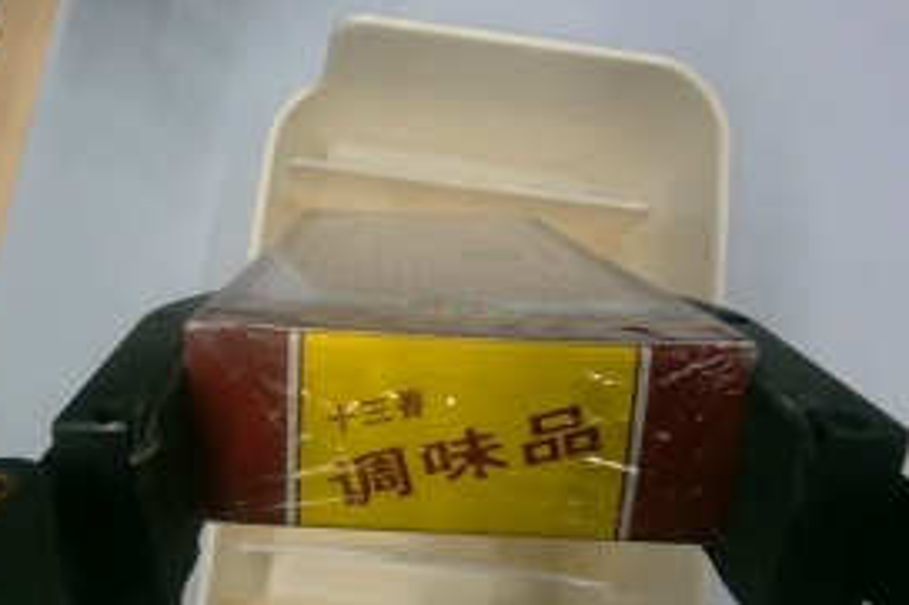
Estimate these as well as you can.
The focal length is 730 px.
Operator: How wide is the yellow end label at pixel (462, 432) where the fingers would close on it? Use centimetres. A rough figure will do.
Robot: 2 cm
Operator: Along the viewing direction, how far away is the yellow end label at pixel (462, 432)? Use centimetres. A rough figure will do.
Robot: 7 cm
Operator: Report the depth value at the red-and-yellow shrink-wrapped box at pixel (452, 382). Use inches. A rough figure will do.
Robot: 3 in
